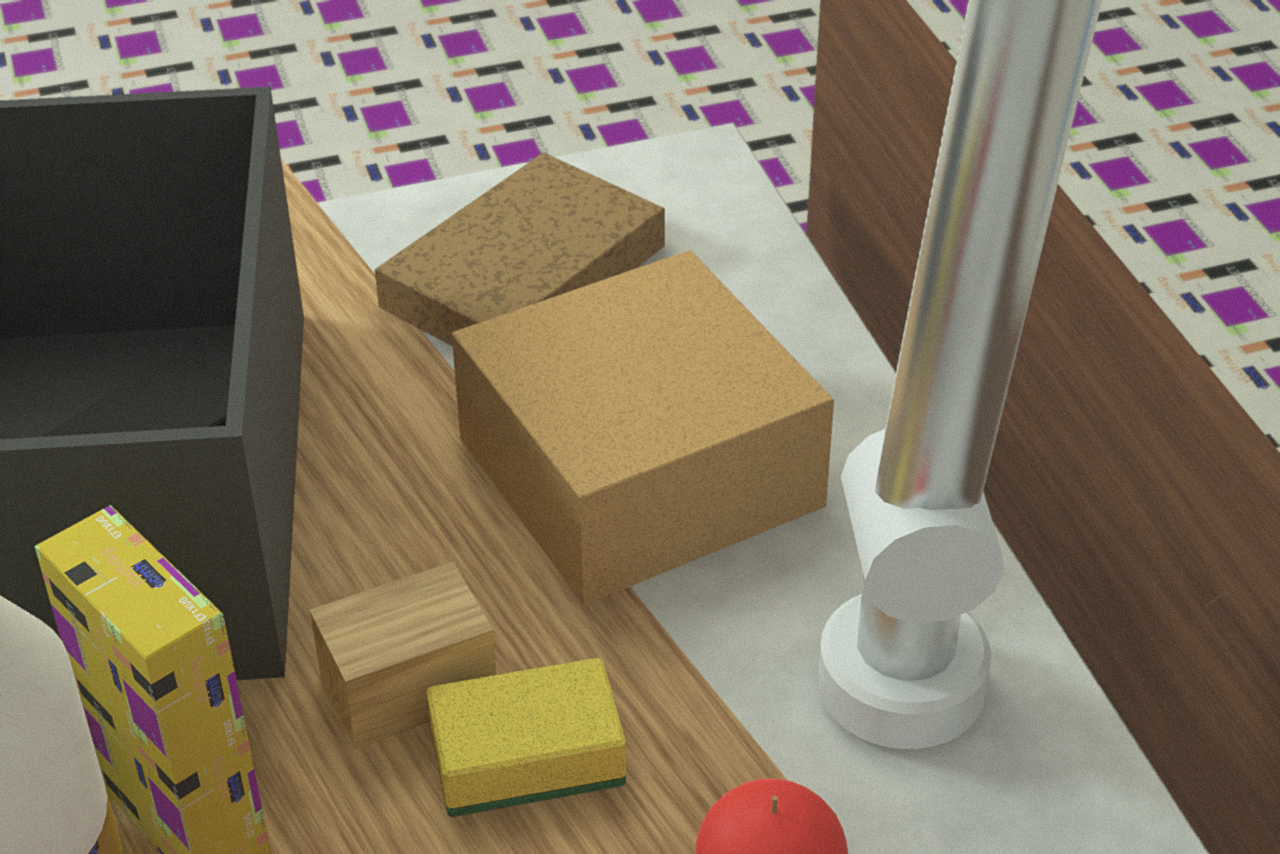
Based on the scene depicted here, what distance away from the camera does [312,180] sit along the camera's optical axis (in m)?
2.866

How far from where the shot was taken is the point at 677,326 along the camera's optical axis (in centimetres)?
117.6

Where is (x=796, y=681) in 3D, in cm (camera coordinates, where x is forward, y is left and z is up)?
(108.9, -8.1, -13.2)

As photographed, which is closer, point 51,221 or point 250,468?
point 250,468

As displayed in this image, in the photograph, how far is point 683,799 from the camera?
103.2 centimetres

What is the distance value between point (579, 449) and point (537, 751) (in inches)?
6.76

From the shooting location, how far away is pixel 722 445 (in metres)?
1.106

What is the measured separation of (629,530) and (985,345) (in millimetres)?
276

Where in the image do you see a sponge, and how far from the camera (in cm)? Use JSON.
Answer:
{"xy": [526, 737], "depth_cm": 101.7}

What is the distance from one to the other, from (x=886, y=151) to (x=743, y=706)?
0.464 metres

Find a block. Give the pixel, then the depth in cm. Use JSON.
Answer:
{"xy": [400, 650], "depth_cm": 103.7}

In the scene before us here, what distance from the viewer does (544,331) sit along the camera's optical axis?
117.4 cm

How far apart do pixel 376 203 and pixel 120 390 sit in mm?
247

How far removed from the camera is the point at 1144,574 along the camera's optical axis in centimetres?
115.6

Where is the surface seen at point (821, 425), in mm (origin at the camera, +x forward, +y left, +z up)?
(1138, -99, 1)

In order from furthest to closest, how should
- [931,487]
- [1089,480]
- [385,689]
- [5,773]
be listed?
[1089,480], [385,689], [931,487], [5,773]

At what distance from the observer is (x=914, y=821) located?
1.021 meters

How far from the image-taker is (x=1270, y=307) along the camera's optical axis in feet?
8.690

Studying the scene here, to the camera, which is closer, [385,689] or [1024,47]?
[1024,47]
